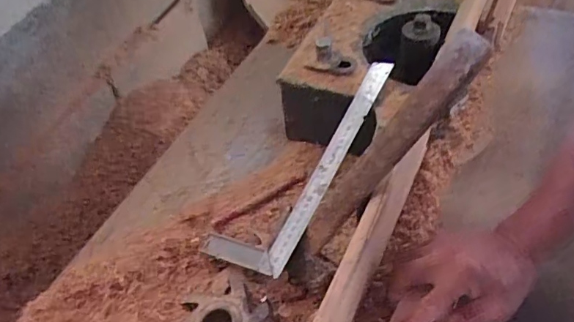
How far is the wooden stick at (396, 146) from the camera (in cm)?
48.3
